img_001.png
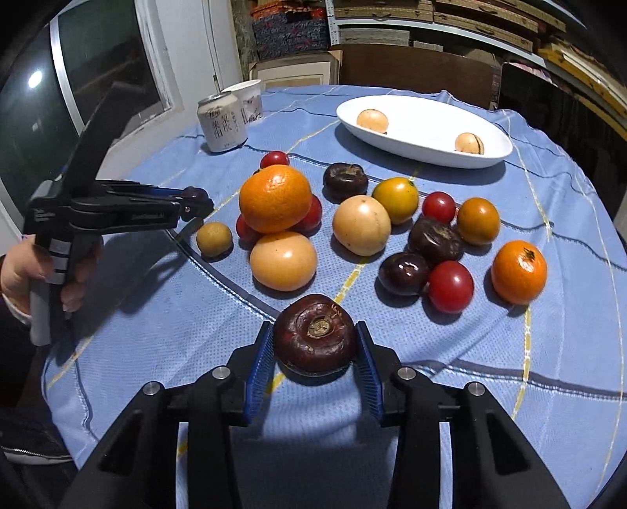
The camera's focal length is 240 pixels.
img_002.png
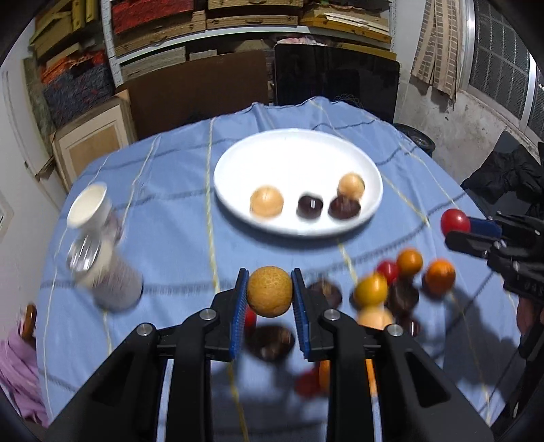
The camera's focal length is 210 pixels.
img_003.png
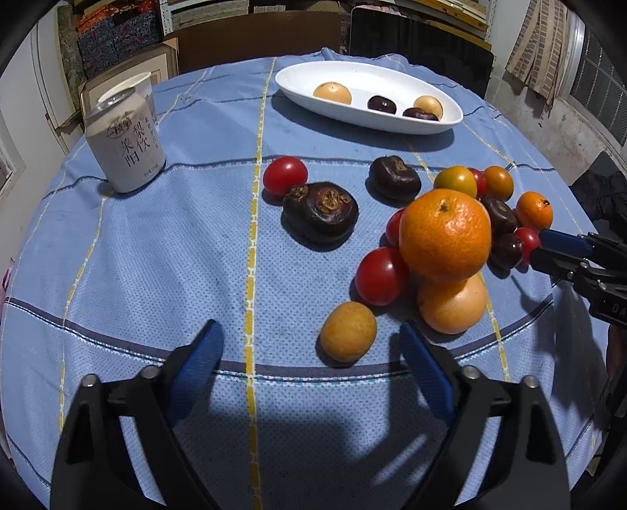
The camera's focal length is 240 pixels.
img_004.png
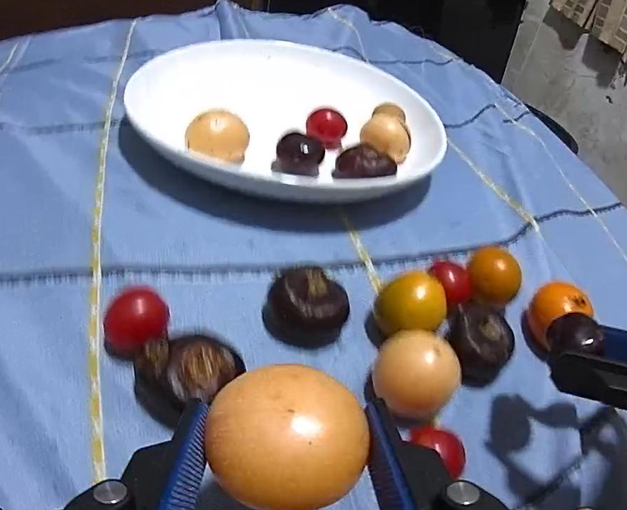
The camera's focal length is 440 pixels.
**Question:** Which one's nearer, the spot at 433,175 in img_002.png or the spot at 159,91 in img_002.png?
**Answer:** The spot at 433,175 in img_002.png

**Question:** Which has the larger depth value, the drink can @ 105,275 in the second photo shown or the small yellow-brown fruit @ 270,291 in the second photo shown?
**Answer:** The drink can

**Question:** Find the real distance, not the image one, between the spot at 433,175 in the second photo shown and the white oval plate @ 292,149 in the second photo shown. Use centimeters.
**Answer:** 31.6 centimetres

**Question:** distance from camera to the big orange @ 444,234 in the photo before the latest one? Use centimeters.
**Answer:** 8.7 centimetres

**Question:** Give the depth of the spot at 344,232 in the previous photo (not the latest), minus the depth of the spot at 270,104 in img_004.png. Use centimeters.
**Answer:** -23.5 centimetres

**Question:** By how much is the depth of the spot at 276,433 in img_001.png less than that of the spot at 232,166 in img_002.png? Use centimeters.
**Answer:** 22.9 centimetres

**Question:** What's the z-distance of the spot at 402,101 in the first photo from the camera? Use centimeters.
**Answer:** 33.9 centimetres

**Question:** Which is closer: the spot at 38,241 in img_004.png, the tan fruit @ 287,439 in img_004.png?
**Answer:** The tan fruit @ 287,439 in img_004.png

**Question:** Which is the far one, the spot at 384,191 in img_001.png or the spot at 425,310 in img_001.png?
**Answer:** The spot at 384,191 in img_001.png

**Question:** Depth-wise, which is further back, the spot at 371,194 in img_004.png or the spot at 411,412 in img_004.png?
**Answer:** The spot at 371,194 in img_004.png

